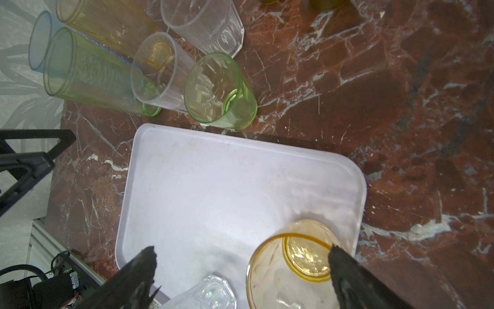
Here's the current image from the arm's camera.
Are the gripper and the tray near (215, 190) aligned to within 4.5 centimetres? No
Tell me how much farther the gripper must advance to line up with the short yellow faceted tumbler near (289, 275). A rough figure will do. 7 centimetres
how much further forward from the fingertips to the tray
A rough figure will do. 15 centimetres
Report the horizontal and vertical correction that brings the gripper in line with the short yellow faceted tumbler near (289, 275). A rough figure will do. Right 6 centimetres; down 13 centimetres
The yellow translucent faceted tumbler near (115, 22): still ahead of the fingertips after they advance 40 centimetres in the direction they face? No
If I wanted my jaws lined up with the yellow translucent faceted tumbler near (115, 22), how far would I slide sideways? A rough figure will do. Left 18 centimetres
Does the robot need to move its hand up or down, as its camera sees things, to point at the yellow translucent faceted tumbler near (115, 22)? Up
